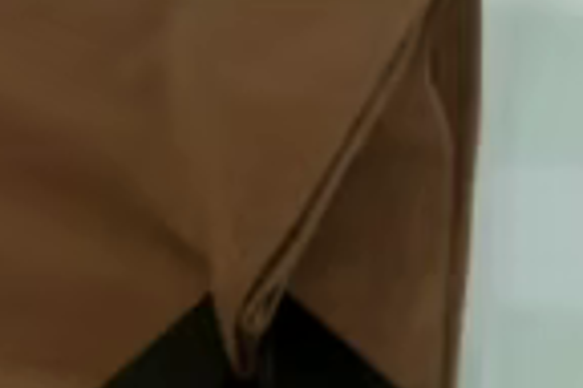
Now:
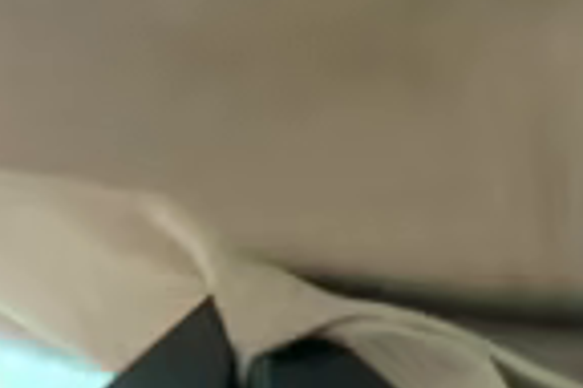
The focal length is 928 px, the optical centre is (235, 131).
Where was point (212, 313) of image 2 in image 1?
on the gripper
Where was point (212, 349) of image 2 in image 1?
on the gripper
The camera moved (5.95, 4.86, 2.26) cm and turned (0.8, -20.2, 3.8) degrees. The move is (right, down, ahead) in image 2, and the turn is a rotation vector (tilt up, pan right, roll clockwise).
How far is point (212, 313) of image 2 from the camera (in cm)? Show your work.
In image 1: it moves with the camera, so can't triangulate
Depth by eye ~ 17.4 cm
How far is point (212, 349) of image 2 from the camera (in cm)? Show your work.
In image 1: it moves with the camera, so can't triangulate
Depth by eye ~ 15.6 cm
